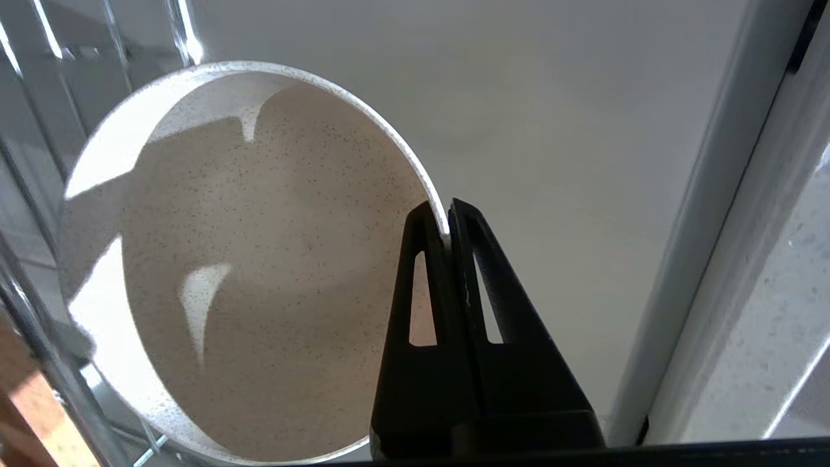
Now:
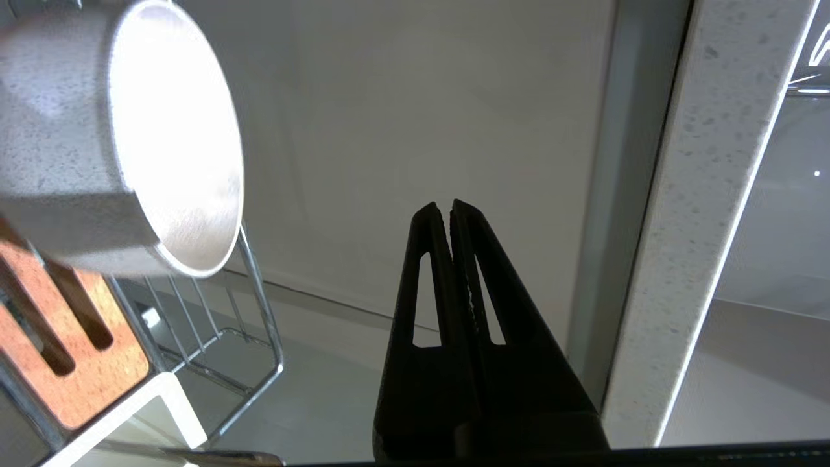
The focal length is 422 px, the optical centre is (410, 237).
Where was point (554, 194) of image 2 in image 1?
[644, 230]
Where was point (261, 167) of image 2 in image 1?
hidden
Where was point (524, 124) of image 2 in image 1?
[620, 144]
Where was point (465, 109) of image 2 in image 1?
[543, 123]
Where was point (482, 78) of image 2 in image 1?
[574, 85]
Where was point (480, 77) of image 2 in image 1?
[572, 84]
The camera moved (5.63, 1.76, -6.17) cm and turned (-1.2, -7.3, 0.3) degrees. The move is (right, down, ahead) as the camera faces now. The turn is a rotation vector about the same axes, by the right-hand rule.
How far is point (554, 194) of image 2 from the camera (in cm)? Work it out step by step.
Match in image 1: (644, 230)
Lens distortion: small
Without the rotation = (644, 230) rotated by (1.2, 7.3, -0.3) degrees = (720, 219)
Shift in x = 720 - 554 = 166 px
Pixels from centre = 720 - 410 = 310 px
Depth = (focal length * move right - pixels from centre * move ahead) / shift = (422 * 5.63 - 310 * (-6.17)) / 166 = (2375.86 - (-1912.7)) / 166 = 4288.56 / 166 = 25.8 cm
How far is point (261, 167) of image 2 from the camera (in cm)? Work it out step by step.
Match in image 1: hidden, so can't triangulate
Depth: about 36.0 cm
